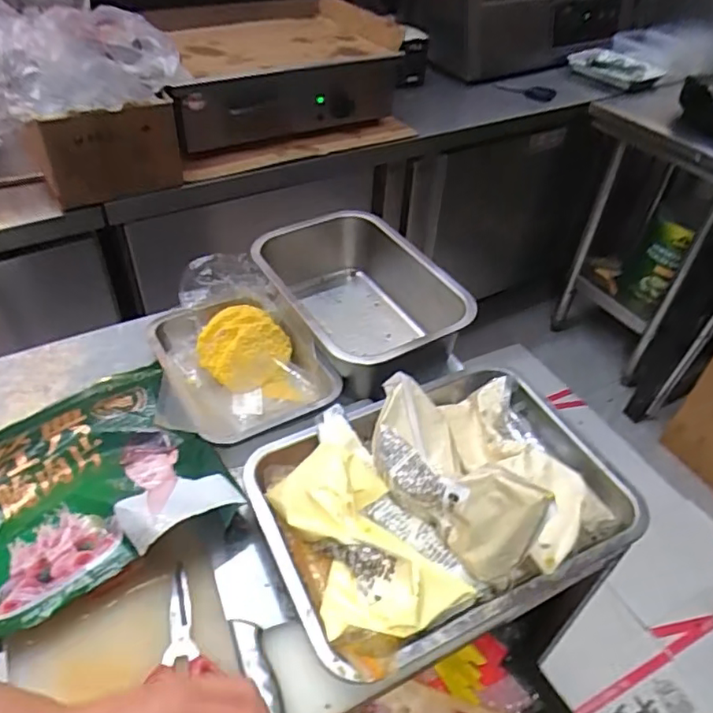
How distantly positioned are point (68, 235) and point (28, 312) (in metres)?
0.42

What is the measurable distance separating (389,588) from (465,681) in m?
0.33

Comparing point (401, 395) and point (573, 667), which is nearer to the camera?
point (401, 395)

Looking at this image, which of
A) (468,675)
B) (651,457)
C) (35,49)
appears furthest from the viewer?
(651,457)

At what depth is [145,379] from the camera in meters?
0.73

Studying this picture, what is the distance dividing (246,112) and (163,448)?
751mm

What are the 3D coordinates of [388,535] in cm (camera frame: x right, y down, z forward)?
(3.0, 16.6, 54.3)

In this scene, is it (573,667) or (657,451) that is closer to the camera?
(573,667)

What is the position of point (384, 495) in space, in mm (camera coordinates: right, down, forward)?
(28, 141, 596)

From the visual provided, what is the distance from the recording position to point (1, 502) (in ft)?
1.98

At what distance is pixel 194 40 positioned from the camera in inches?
45.47

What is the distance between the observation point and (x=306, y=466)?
588mm

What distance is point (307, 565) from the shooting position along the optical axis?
22.48 inches

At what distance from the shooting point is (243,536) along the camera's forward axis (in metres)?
0.60

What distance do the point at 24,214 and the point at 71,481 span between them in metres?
0.69

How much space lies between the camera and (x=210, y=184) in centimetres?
114.7

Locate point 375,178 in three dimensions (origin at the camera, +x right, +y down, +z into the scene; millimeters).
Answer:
(40, -383, 1277)

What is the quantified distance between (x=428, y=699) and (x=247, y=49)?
3.676ft

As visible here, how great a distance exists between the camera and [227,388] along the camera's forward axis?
2.472 feet

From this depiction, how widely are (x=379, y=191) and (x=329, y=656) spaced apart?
3.432 feet

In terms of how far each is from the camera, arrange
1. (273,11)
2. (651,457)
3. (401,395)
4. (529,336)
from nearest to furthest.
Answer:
1. (401,395)
2. (273,11)
3. (651,457)
4. (529,336)

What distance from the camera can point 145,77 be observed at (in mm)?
965
